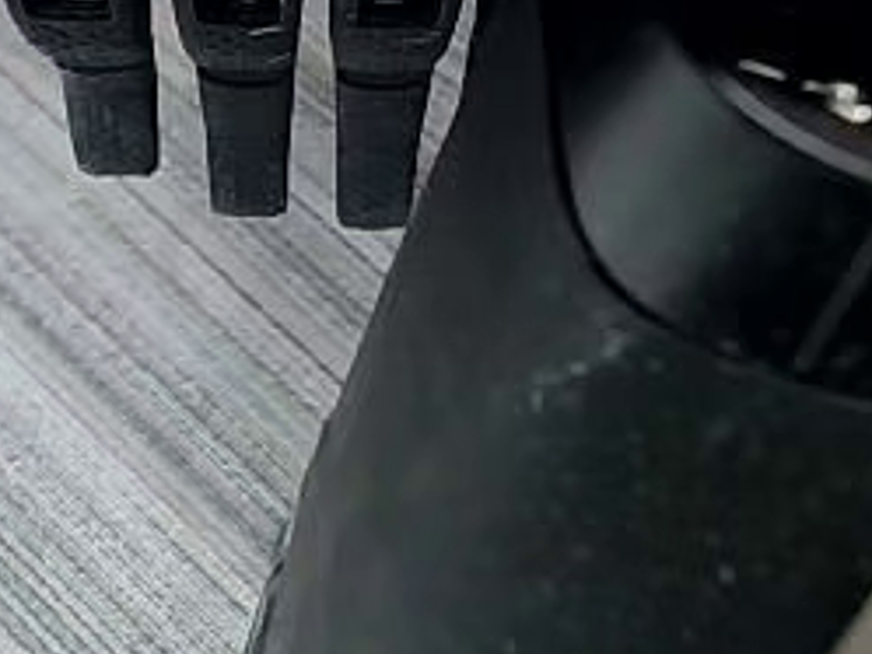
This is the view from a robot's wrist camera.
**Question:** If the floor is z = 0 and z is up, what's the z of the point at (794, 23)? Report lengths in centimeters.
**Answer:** About 50.6 cm

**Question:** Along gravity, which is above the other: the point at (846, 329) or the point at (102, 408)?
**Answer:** The point at (846, 329)

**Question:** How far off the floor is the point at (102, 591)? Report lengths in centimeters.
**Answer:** About 0.0 cm

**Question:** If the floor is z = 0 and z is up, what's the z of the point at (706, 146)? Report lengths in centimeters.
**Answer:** About 50.6 cm

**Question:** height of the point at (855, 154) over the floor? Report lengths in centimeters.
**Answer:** About 50.8 cm

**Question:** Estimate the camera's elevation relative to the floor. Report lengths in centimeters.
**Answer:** About 57.1 cm

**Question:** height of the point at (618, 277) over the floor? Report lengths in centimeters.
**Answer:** About 49.9 cm

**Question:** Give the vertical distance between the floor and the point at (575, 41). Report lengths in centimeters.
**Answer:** About 50.3 cm

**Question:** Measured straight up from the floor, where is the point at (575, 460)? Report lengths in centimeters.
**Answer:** About 49.0 cm

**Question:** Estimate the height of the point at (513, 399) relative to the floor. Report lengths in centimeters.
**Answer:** About 49.0 cm

